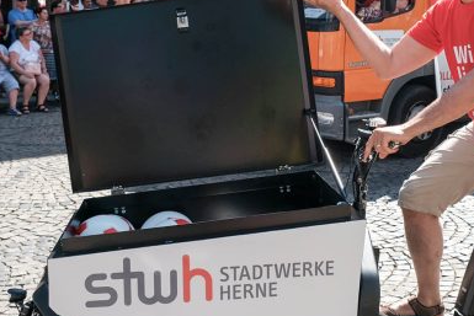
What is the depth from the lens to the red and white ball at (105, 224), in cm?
279.5
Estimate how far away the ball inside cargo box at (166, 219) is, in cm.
293.3
